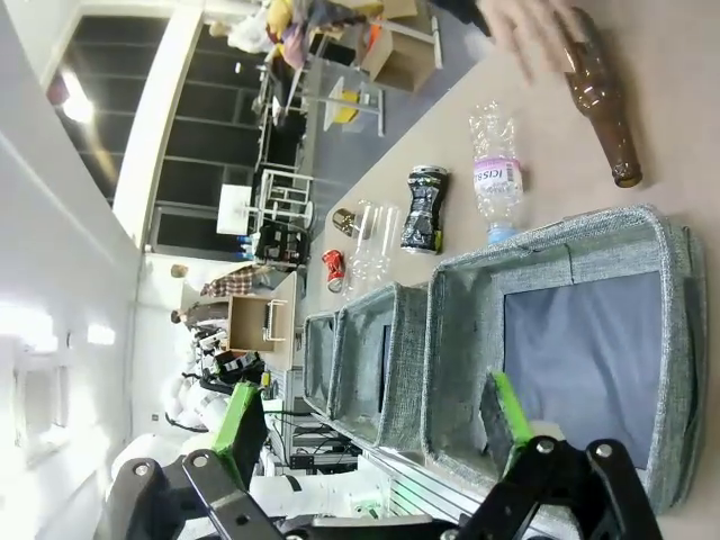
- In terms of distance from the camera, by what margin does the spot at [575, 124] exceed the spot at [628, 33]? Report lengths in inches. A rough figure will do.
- My estimate is 3 inches.
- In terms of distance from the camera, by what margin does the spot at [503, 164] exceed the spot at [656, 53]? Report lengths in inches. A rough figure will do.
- My estimate is 7 inches.
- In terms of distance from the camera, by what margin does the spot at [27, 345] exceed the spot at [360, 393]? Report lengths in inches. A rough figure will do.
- My estimate is 56 inches.
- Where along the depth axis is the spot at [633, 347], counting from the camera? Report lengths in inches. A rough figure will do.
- 11 inches.
